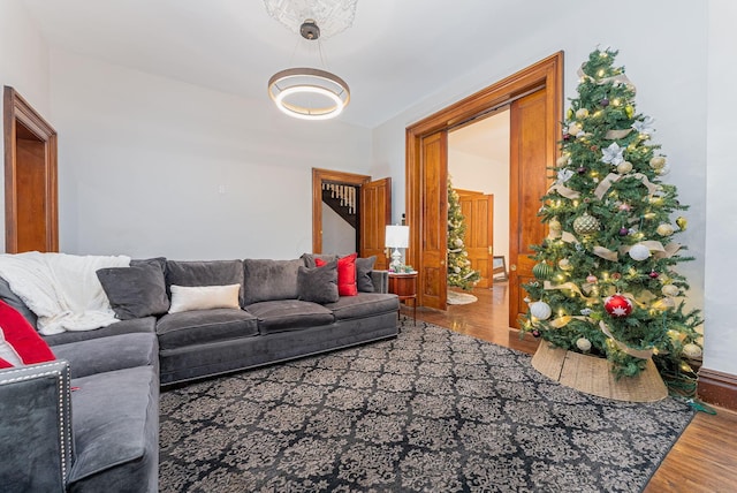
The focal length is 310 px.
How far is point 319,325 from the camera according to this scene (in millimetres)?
2832

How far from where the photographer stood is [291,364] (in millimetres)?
2674

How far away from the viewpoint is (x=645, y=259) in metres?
2.15

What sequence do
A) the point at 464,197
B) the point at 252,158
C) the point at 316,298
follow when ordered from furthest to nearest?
the point at 464,197 > the point at 252,158 > the point at 316,298

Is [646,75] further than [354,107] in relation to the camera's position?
No

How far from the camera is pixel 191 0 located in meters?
2.80

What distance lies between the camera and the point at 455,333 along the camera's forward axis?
3592mm

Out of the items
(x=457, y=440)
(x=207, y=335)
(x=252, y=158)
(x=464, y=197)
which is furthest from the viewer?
(x=464, y=197)

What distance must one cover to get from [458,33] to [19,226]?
506cm

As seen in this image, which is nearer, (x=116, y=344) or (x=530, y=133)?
(x=116, y=344)

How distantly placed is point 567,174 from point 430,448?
7.48 ft

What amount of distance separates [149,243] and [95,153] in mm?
1216

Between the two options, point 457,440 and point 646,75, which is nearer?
point 457,440

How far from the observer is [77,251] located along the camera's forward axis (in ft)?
12.0

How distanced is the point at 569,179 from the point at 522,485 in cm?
214

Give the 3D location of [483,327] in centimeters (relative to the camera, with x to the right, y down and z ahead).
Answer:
(144, 102, 388)

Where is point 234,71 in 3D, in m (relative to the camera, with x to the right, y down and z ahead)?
(-1.75, -2.27, 4.03)

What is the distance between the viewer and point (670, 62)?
246cm

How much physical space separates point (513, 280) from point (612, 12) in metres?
2.67

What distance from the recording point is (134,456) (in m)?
0.91

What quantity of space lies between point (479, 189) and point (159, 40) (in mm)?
6541

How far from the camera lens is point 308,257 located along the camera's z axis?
3.68 m

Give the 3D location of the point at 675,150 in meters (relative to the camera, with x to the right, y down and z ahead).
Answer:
(2.40, -0.75, 2.42)
